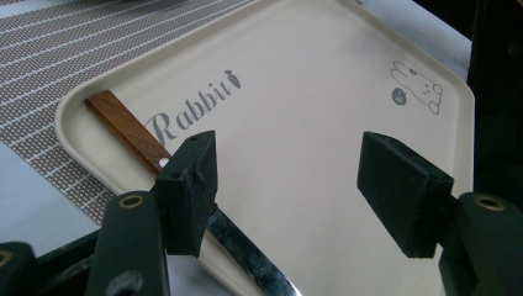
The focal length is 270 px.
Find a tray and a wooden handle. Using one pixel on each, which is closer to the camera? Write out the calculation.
Tray: pixel (295, 75), depth: about 25.1 cm
Wooden handle: pixel (104, 104), depth: about 15.6 cm
Depths: 15.6 < 25.1
Closer: wooden handle
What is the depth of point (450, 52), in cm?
42.1
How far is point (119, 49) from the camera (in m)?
0.198
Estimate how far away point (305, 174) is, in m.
0.193
